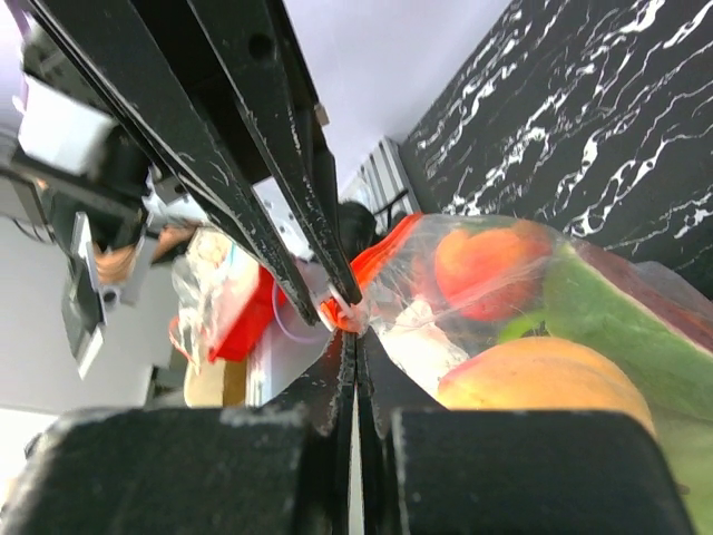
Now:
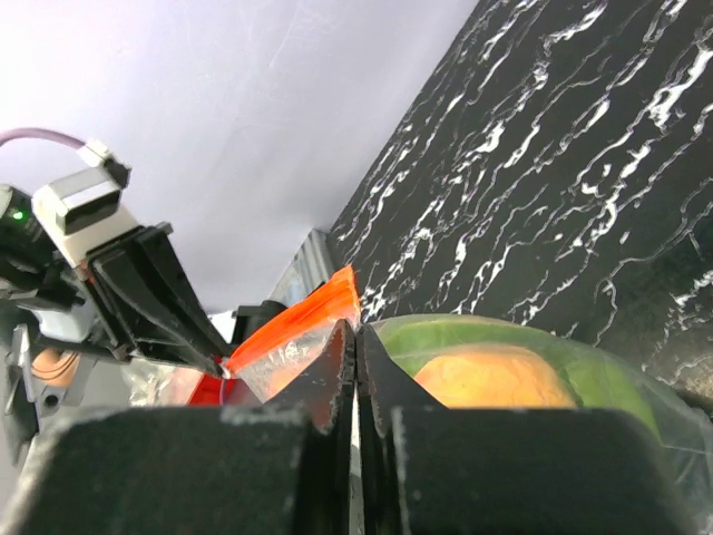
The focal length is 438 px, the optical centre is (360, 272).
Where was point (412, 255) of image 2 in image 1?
[520, 159]
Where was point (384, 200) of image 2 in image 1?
[481, 100]
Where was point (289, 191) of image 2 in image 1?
[364, 90]
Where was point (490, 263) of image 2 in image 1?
[635, 162]
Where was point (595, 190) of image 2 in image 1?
out of view
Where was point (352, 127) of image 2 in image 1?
[444, 17]
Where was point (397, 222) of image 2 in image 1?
[498, 123]
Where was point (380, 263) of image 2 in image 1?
[474, 170]
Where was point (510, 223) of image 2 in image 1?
[669, 114]
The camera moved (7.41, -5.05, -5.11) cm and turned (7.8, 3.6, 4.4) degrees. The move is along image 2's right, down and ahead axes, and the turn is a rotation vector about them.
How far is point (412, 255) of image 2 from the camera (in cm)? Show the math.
In image 1: (520, 159)
Lens distortion: small
Without the rotation = (520, 159) rotated by (-7.8, -3.6, -4.4) degrees = (479, 212)
Shift in x = 479 - 412 = 67 px
Pixels from centre = 479 - 360 = 119 px
Depth = (focal length * move right - pixels from centre * move ahead) / shift = (438 * 7.41 - 119 * (-5.11)) / 67 = (3245.58 - (-608.09)) / 67 = 3853.67 / 67 = 57.5 cm
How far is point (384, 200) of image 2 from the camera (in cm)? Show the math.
In image 1: (481, 100)
Lens distortion: small
Without the rotation = (481, 100) rotated by (-7.8, -3.6, -4.4) degrees = (437, 160)
Shift in x = 437 - 384 = 53 px
Pixels from centre = 437 - 360 = 77 px
Depth = (focal length * move right - pixels from centre * move ahead) / shift = (438 * 7.41 - 77 * (-5.11)) / 53 = (3245.58 - (-393.47)) / 53 = 3639.05 / 53 = 68.7 cm
